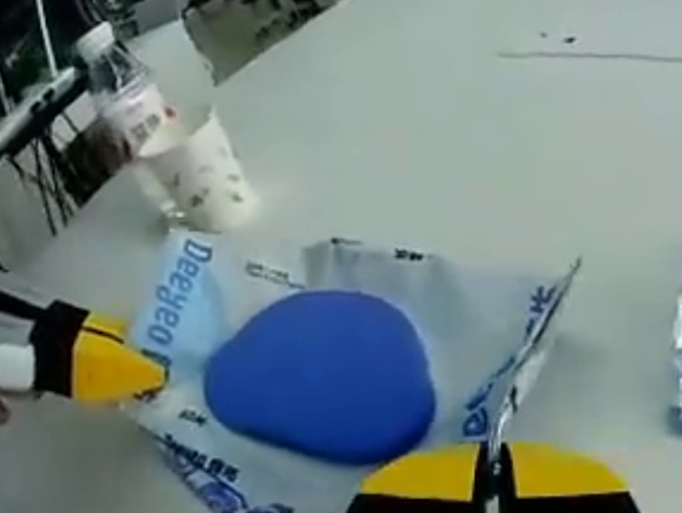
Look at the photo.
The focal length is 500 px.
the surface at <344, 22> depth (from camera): 73.1 cm.
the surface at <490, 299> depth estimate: 19.9 cm.
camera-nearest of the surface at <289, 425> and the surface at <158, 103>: The surface at <289, 425>.
